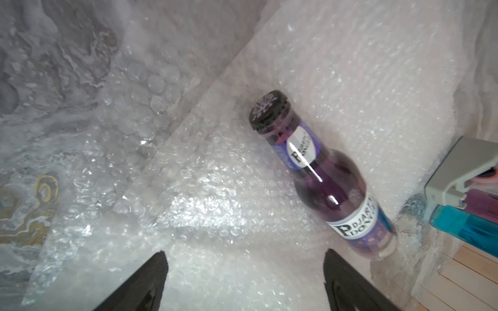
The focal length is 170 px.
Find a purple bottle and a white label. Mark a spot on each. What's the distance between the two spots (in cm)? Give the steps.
Purple bottle: at (332, 189), depth ≈ 13.9 cm
White label: at (301, 150), depth ≈ 12.5 cm
Offset in the image plane ≈ 4.1 cm
Depth offset = 13.9 - 12.5 = 1.4 cm
Total distance = sqrt(offset in the image plane^2 + depth offset^2) = sqrt(4.1^2 + 1.4^2) = 4.3 cm
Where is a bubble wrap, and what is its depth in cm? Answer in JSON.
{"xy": [367, 64], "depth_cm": 17.4}
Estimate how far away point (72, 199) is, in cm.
10.9
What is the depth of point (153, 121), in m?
0.12
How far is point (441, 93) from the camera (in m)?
0.24
